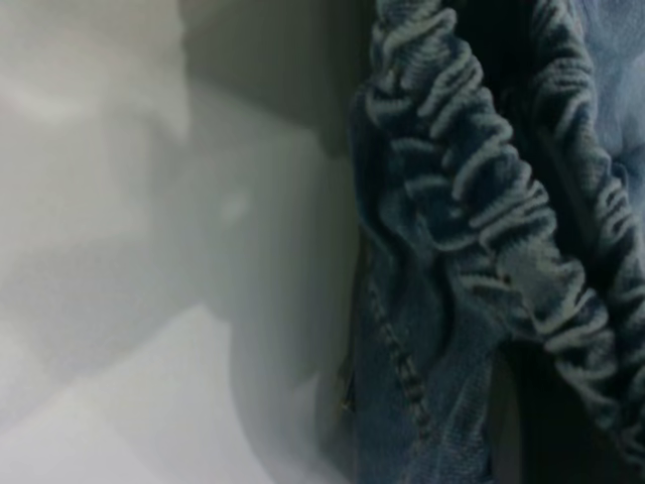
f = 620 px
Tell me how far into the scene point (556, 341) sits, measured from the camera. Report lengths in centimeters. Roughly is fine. 12 centimetres
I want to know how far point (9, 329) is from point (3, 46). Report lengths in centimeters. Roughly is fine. 6 centimetres
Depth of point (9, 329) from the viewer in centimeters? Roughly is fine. 15 centimetres
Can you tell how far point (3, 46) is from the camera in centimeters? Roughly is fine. 13 centimetres
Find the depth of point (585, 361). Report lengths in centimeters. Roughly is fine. 11 centimetres
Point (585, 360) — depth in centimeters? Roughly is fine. 11 centimetres
